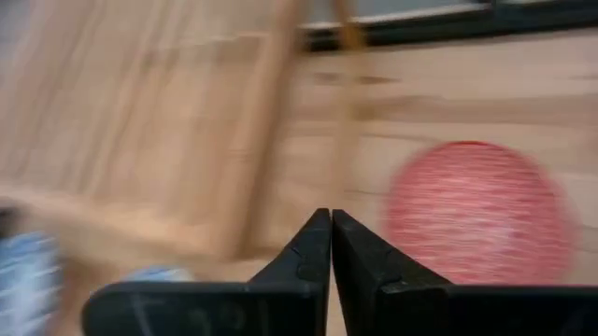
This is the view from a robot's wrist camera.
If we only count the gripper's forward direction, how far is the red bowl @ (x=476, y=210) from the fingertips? Around 14.8 cm to go.
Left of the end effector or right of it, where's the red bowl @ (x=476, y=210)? Confirmed: right.
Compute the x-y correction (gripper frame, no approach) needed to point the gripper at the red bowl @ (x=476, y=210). You'd move 14.7 cm to the right and 7.5 cm down.
